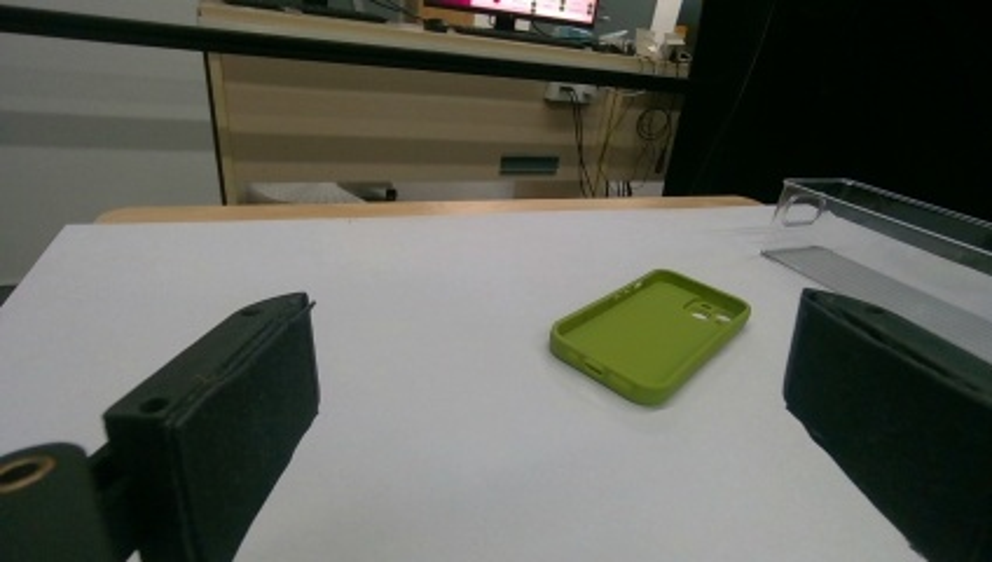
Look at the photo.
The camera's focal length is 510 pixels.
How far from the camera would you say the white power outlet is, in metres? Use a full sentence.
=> The camera is separated from the white power outlet by 1.569 meters.
